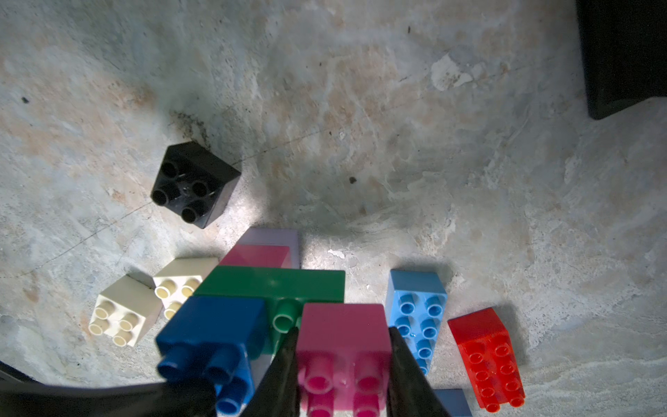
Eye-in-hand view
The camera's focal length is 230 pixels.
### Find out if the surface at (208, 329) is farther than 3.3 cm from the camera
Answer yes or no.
yes

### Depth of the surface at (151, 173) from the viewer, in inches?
about 5.5 in

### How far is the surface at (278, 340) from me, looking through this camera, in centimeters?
about 9.9 cm

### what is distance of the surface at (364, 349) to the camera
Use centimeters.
about 7.3 cm

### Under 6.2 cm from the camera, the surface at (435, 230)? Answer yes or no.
no

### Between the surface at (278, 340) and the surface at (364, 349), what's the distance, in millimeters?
about 44 mm

